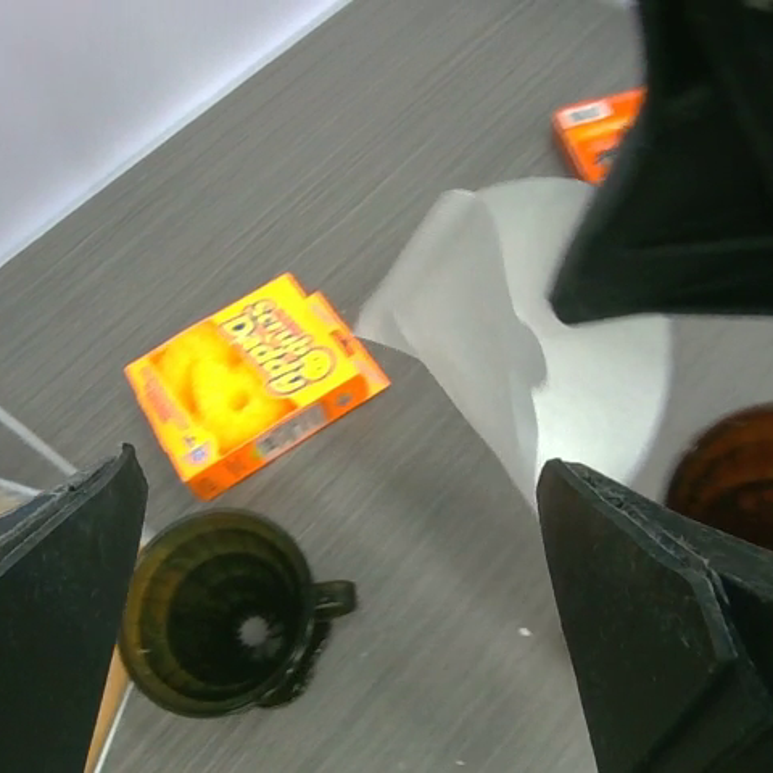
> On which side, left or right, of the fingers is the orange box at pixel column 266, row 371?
left
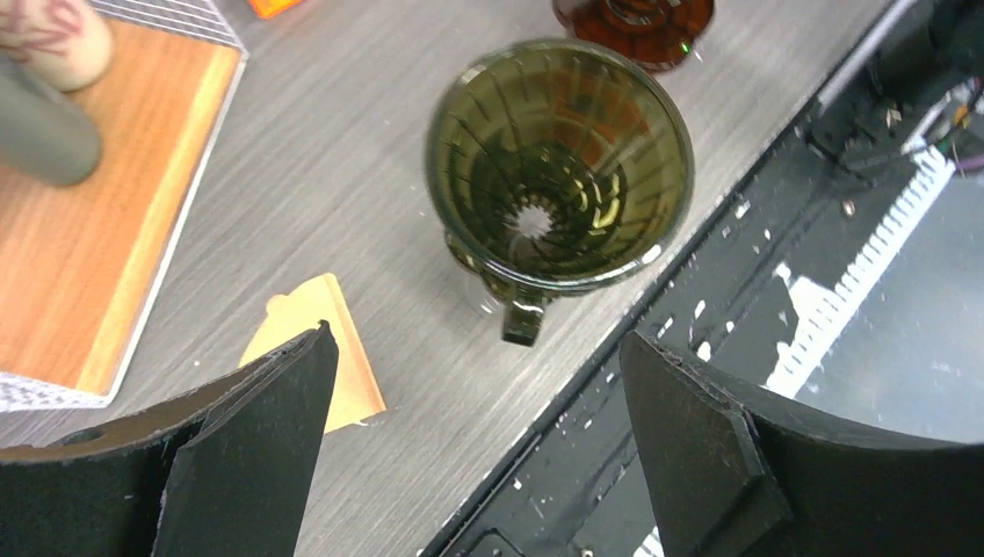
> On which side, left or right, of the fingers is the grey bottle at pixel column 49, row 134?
left
